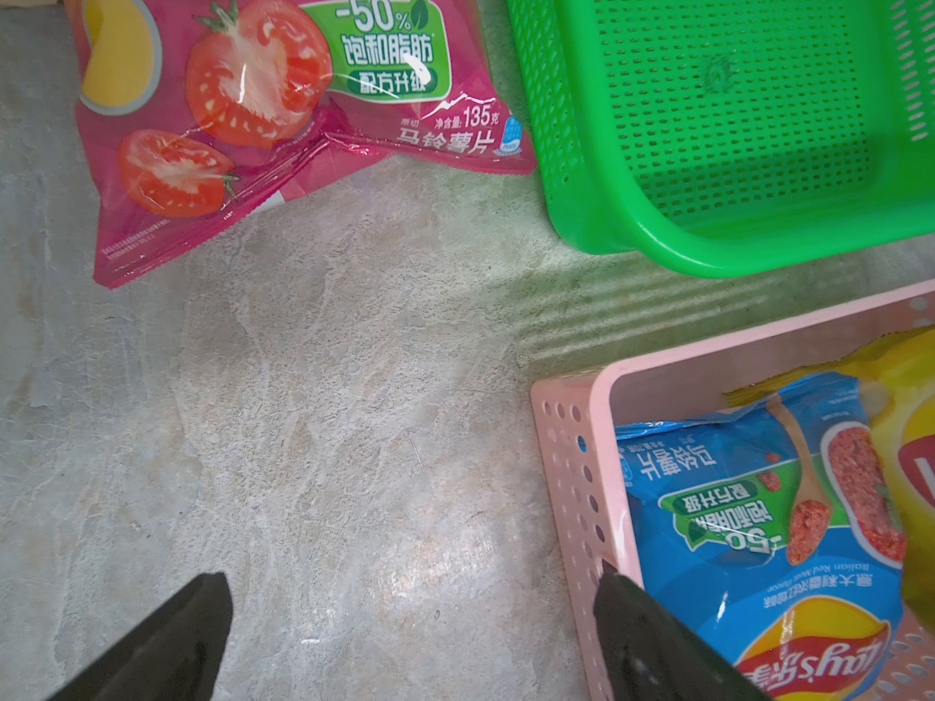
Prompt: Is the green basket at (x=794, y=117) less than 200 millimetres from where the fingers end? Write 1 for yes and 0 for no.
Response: 0

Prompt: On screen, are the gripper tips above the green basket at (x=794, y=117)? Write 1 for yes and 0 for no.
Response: 0.

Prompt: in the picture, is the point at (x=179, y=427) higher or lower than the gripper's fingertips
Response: Higher.

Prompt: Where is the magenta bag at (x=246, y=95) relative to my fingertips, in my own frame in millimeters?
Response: Left 61 millimetres, up 103 millimetres, forward 107 millimetres.

